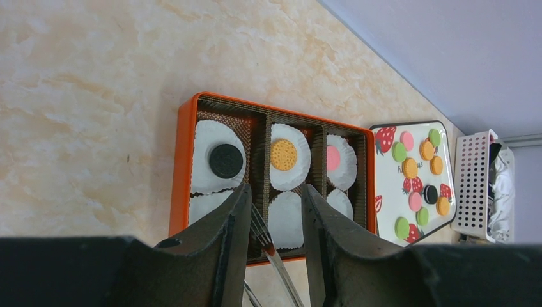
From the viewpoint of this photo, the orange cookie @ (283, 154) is 42 cm away.
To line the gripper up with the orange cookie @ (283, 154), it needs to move 1 cm to the right.
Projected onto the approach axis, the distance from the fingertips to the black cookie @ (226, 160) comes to 15 cm.
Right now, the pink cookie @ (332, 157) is 35 cm from the gripper tips.
